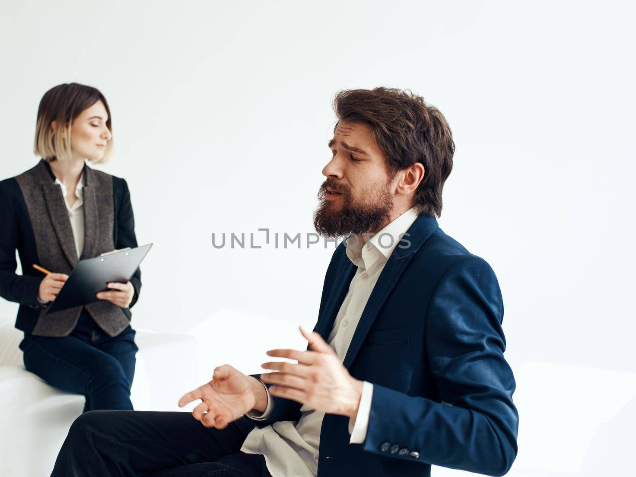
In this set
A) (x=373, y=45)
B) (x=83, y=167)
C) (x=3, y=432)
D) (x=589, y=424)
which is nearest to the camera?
(x=3, y=432)

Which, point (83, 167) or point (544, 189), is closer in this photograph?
point (83, 167)

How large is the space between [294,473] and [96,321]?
124cm

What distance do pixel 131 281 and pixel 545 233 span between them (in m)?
2.19

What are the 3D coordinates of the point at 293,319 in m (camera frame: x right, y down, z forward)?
(-0.17, 0.55, 4.28)

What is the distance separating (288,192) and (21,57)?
6.99 ft

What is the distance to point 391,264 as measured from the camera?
1465mm

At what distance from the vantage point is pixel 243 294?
4.35m

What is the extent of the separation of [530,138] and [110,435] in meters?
2.71

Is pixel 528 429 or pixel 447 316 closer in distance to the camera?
pixel 447 316

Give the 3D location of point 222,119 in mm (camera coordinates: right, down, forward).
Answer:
(-635, -787, 4234)

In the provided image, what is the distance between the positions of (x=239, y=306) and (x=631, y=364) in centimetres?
240

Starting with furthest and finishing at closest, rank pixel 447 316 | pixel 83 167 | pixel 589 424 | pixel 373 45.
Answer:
pixel 373 45, pixel 589 424, pixel 83 167, pixel 447 316

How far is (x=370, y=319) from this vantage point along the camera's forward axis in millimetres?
1407

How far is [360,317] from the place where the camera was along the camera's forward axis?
151 cm

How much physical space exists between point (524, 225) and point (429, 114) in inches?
80.7

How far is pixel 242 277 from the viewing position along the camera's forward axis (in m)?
4.35

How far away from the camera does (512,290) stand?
3.59m

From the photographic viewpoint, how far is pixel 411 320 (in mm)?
1356

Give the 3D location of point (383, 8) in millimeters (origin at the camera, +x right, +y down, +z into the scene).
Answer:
(385, -1362, 3790)

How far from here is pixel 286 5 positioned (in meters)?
4.03

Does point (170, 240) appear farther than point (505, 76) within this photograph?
Yes

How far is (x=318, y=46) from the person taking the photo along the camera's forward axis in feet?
13.1
